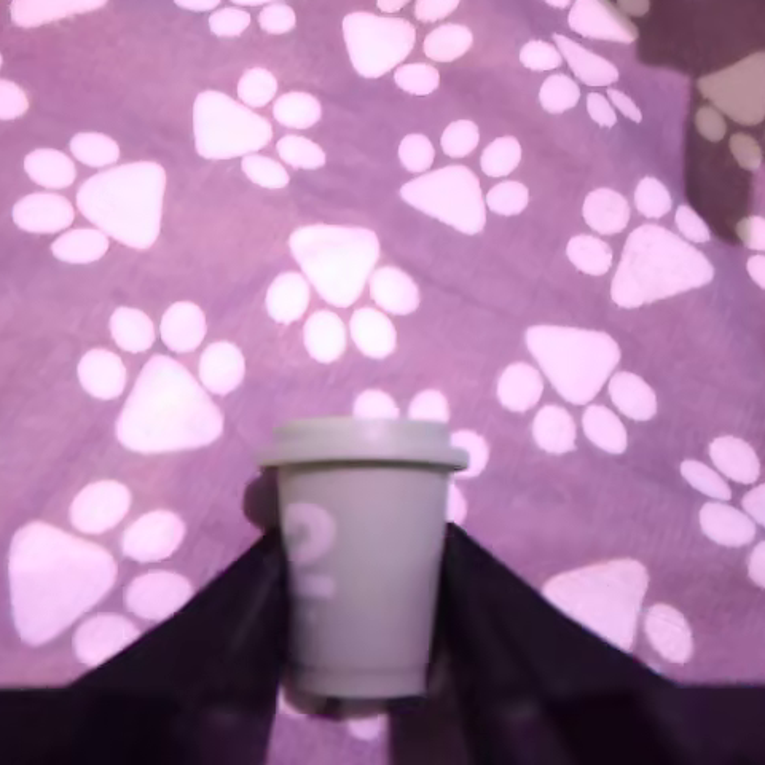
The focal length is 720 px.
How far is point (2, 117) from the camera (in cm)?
15.9
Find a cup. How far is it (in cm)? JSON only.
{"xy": [360, 482], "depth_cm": 11.0}
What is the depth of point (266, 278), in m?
0.154
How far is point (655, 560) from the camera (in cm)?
14.2
